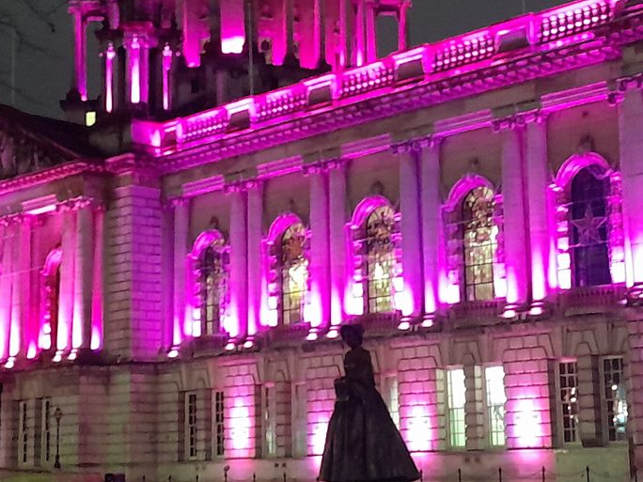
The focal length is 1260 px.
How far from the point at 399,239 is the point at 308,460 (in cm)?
822

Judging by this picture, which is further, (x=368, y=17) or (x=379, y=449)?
(x=368, y=17)

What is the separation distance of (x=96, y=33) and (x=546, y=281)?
23.8m

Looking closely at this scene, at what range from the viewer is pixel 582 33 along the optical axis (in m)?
37.6

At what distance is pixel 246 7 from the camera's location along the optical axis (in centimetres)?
6100

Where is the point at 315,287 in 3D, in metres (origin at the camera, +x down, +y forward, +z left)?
(1.66, 44.60, 0.22)

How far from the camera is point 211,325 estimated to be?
1931 inches

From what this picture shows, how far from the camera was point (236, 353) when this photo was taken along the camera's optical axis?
4669cm

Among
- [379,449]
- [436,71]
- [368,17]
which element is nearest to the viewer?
[379,449]

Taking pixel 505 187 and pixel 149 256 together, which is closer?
pixel 505 187

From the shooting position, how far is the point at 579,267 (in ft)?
124

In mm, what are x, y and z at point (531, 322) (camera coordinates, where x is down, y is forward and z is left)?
(2437, 37610, -6260)

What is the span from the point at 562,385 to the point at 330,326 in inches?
379

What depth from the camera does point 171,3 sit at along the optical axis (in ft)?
206

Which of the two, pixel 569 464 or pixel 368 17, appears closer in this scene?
pixel 569 464

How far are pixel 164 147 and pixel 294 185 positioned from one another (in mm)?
6984

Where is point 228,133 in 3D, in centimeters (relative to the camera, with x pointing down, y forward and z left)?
(-409, 4820, 354)

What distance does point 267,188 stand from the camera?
1877 inches

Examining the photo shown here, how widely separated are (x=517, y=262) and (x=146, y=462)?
58.3 feet

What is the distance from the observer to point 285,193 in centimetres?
4706

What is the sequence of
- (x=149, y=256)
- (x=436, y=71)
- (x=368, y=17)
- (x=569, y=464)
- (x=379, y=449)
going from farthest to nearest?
(x=368, y=17) → (x=149, y=256) → (x=436, y=71) → (x=569, y=464) → (x=379, y=449)

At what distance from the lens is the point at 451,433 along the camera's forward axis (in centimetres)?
3994

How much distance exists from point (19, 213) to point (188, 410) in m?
11.6
